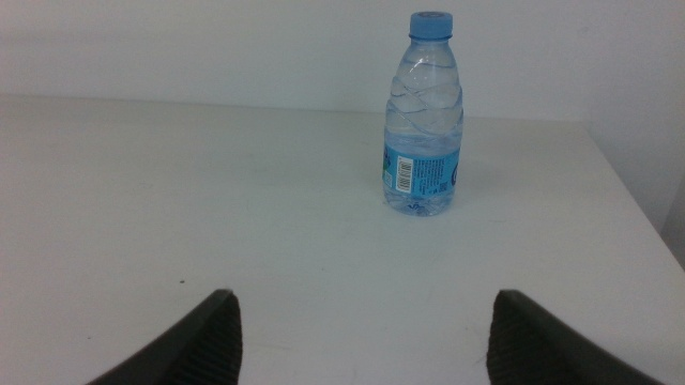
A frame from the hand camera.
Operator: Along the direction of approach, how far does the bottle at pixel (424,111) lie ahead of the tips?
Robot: 10.8 in
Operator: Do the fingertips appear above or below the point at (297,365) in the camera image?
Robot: above
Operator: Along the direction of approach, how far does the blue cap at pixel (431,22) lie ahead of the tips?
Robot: 10.5 in
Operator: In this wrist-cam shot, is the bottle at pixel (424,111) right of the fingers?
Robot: yes
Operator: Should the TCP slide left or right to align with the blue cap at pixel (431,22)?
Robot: right
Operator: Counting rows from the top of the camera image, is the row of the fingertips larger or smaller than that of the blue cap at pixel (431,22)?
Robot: larger
